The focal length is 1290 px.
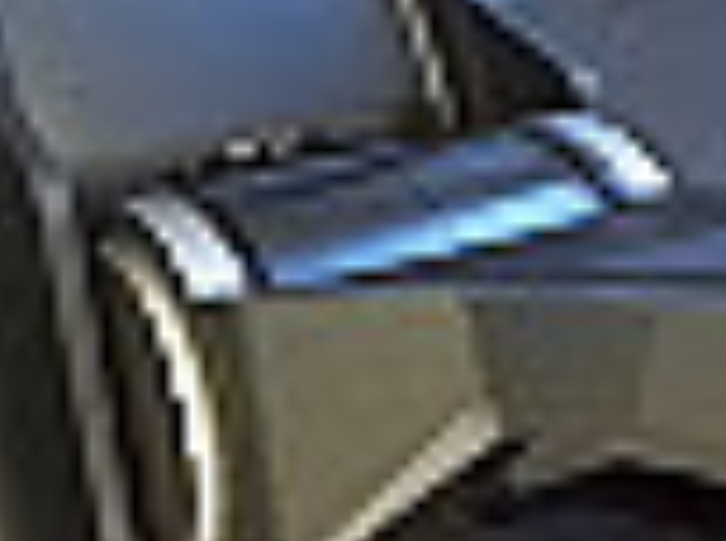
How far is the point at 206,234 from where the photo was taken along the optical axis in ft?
1.231

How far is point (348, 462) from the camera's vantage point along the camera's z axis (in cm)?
31.9

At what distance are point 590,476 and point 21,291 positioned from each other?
173 millimetres

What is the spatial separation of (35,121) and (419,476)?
214 mm

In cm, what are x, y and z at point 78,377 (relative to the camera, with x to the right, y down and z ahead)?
(-8.5, 3.2, 37.8)

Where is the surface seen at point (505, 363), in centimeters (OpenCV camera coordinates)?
(2.7, 1.8, 26.7)

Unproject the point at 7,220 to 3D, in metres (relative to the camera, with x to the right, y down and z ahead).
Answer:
(-0.109, -0.015, 0.383)

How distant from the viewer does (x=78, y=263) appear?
377 millimetres

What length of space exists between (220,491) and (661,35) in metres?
0.306

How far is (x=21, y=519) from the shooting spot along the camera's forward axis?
1.292 ft

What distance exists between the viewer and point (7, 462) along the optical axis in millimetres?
393

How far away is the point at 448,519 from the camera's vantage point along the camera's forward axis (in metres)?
0.316

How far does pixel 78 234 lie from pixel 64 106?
8.6cm

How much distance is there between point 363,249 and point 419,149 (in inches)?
2.59

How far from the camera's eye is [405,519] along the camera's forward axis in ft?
1.049

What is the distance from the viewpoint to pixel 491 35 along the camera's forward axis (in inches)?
20.39

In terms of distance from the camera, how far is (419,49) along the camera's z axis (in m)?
0.531
